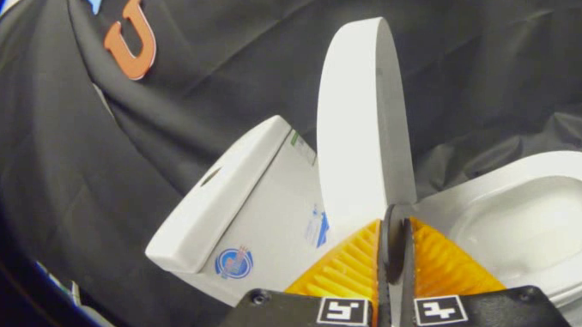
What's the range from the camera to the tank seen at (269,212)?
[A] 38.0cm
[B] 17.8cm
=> A
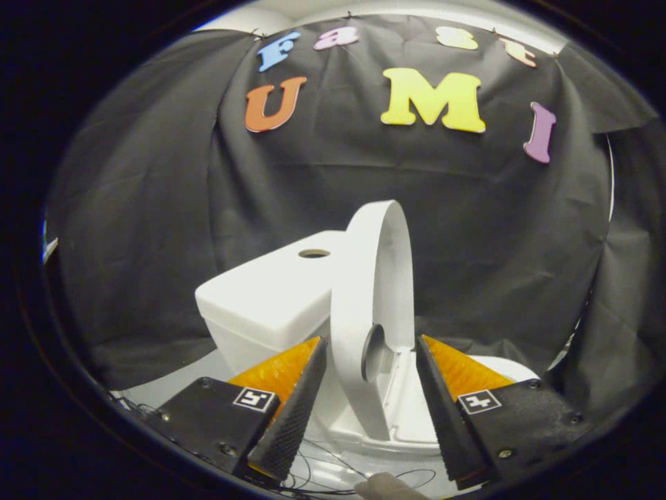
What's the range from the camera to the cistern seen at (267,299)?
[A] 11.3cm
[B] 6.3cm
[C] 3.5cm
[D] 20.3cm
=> D
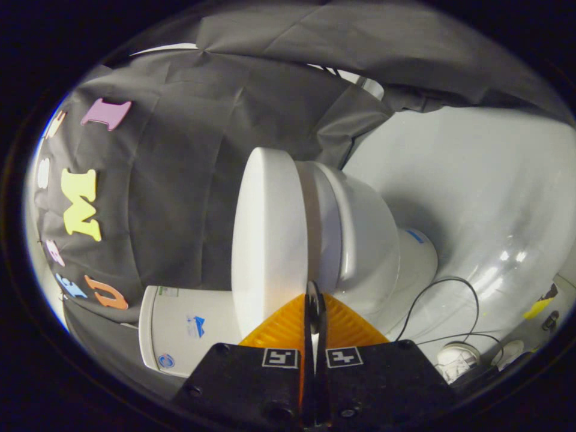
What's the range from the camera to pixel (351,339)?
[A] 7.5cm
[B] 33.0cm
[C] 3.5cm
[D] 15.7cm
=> A
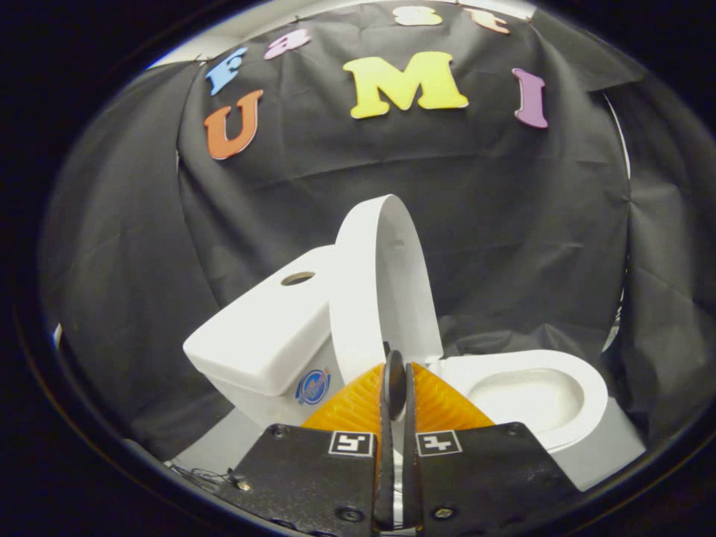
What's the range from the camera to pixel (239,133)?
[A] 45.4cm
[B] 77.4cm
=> B
